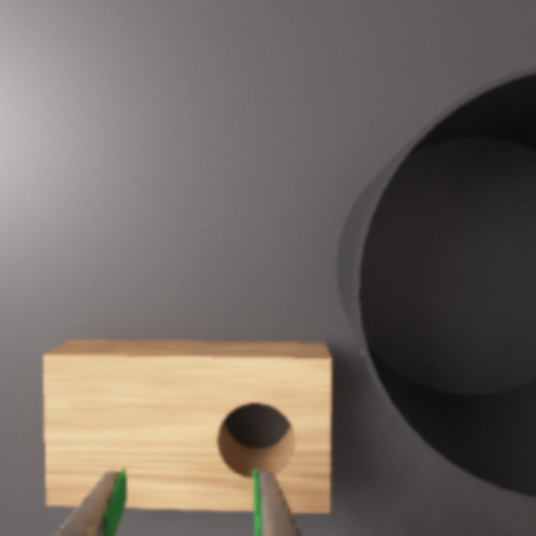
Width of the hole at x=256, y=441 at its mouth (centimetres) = 2
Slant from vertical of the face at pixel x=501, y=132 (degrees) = 7
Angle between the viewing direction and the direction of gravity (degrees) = 4
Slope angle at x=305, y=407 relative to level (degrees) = 0
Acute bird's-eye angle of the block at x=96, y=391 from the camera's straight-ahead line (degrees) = 90
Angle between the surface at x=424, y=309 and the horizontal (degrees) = 0
